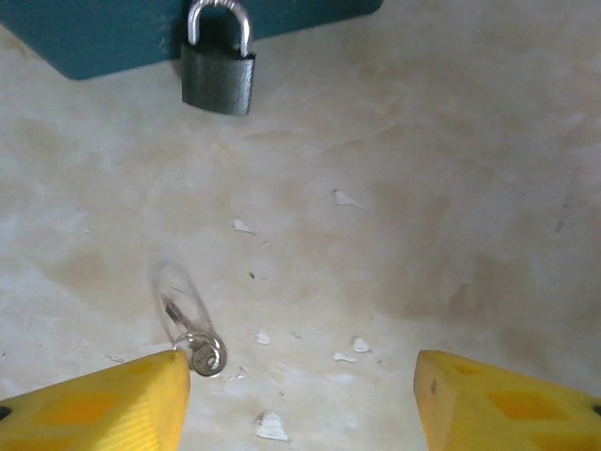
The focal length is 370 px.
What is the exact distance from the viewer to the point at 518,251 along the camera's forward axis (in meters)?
0.188

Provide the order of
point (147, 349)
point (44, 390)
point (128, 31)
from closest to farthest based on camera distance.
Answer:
point (44, 390)
point (128, 31)
point (147, 349)

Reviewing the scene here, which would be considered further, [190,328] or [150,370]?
[190,328]

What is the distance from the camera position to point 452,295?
0.605 feet

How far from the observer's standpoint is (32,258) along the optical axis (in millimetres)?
172

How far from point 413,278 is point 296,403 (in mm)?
83

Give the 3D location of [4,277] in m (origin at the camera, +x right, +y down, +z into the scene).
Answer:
(-0.139, 0.023, 0.171)

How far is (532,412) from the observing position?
71mm

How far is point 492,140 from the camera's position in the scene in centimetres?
19.1

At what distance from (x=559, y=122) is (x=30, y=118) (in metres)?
0.268

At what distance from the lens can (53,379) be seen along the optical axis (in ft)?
0.557

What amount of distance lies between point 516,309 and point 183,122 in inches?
7.55

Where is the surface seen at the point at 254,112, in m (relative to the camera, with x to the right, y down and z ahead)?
(-0.023, -0.058, 0.184)

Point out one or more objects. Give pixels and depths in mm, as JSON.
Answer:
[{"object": "blue tin", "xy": [141, 28], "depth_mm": 153}, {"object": "key", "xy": [192, 343], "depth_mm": 174}, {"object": "padlock", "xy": [217, 67], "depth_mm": 156}]

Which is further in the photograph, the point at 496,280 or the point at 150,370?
the point at 496,280

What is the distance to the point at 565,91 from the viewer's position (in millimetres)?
195

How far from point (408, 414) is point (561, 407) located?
5.09 inches

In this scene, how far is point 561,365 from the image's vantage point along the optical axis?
7.32 inches
